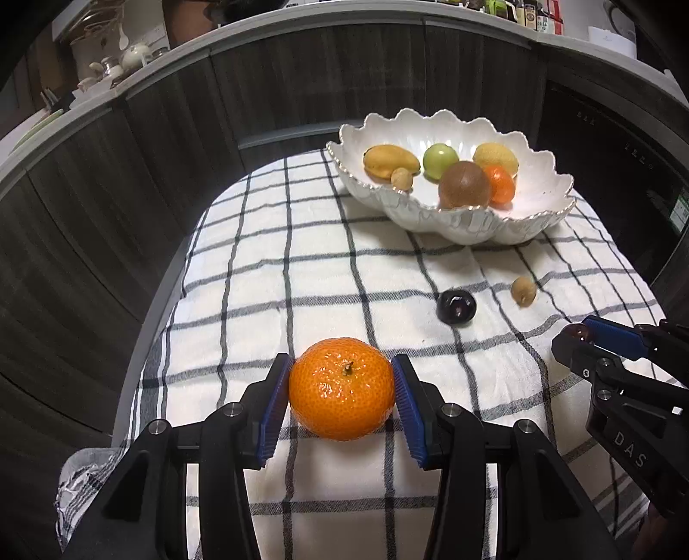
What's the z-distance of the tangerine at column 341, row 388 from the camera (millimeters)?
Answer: About 94 millimeters.
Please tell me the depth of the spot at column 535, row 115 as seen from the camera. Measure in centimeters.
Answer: That's 54.7 centimeters.
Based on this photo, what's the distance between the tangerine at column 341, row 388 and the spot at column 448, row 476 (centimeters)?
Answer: My estimate is 5.3 centimeters.
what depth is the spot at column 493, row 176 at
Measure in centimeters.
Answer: It's 24.0 centimeters away.
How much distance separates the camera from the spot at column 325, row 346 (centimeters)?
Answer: That's 11.0 centimeters.
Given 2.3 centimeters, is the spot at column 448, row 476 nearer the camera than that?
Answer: No
